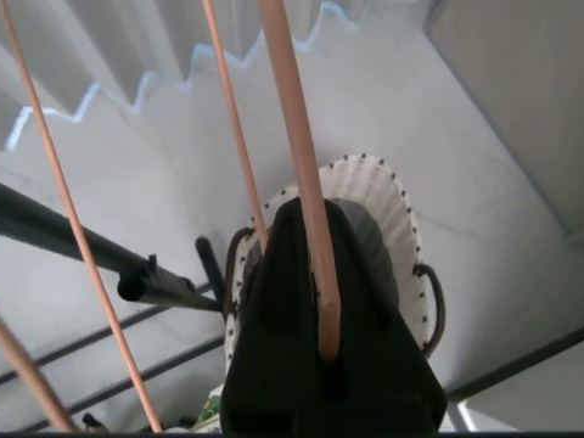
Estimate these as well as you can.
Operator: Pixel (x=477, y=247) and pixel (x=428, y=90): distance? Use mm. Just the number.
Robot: 506
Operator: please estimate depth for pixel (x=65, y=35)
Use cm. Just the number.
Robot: 93.5
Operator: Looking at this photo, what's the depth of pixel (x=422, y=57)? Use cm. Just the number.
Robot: 127.9
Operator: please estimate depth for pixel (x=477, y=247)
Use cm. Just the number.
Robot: 113.2
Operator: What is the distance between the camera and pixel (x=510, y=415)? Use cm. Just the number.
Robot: 80.7
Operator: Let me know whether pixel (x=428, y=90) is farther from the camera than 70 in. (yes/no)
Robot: no
